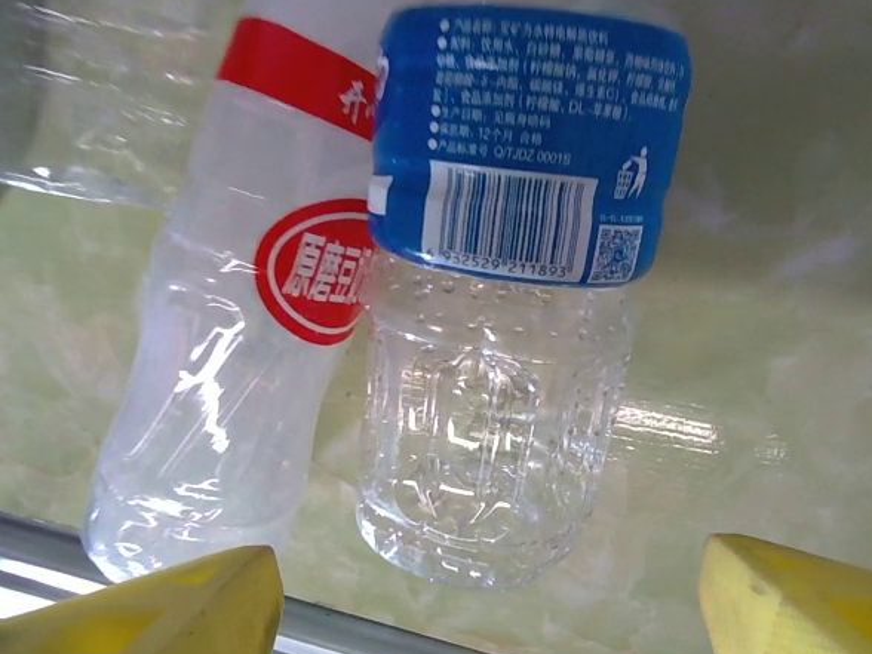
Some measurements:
fingertips to the red-label bottle at (208, 386), forward component along the tool axis only? Round it.
~5 centimetres
Shift needed to aim at the red-label bottle at (208, 386), excluding any forward motion? Round it.
7 centimetres left / 0 centimetres up
